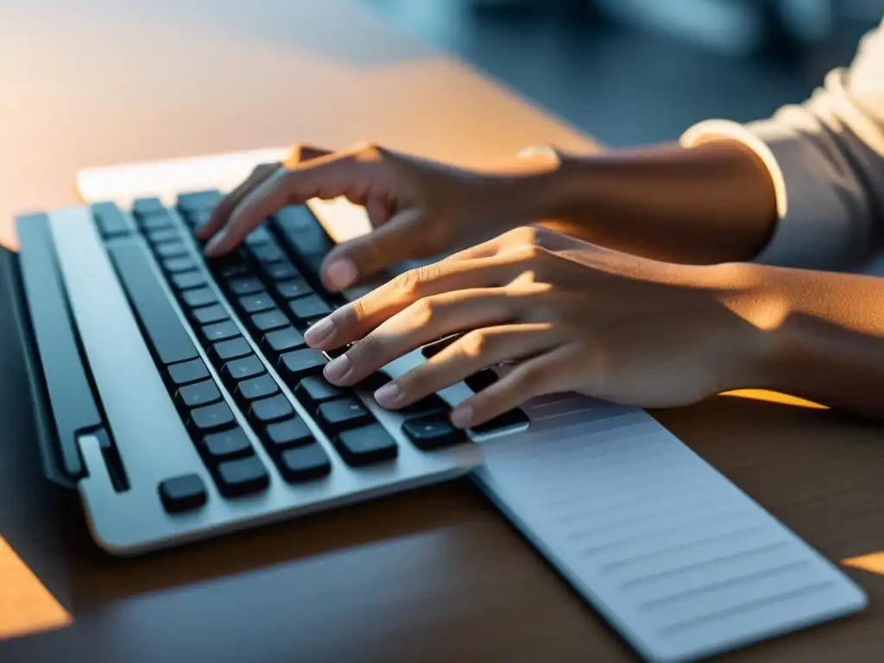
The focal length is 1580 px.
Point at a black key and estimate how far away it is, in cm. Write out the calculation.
Position in the image: (150, 301)
Edge pixels: (118, 238), (181, 361)
Apparent span = √((181 - 118)² + (361 - 238)²) = 138 px
Physical span ≈ 6.2 cm
Depth = focal length × physical span / apparent span = 1580 × 6.2 / 138 = 71.0 cm
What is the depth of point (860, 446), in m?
0.66
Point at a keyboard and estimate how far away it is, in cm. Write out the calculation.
Position in the image: (211, 378)
Edge pixels: (24, 293), (451, 477)
Apparent span = √((451 - 24)² + (477 - 293)²) = 465 px
Physical span ≈ 18.9 cm
Depth = focal length × physical span / apparent span = 1580 × 18.9 / 465 = 64.2 cm
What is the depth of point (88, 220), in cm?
80.9
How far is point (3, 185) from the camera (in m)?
0.89
